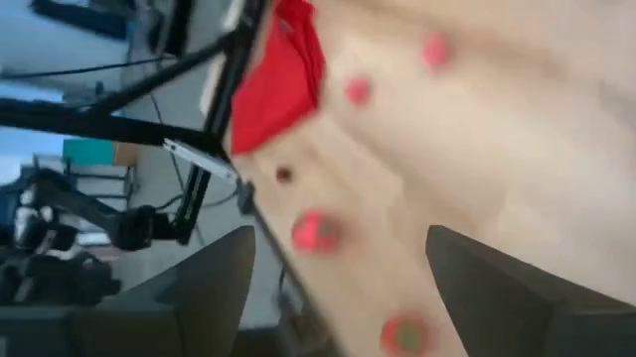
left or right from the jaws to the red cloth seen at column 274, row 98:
Left.
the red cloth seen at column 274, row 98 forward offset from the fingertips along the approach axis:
0.398 m.
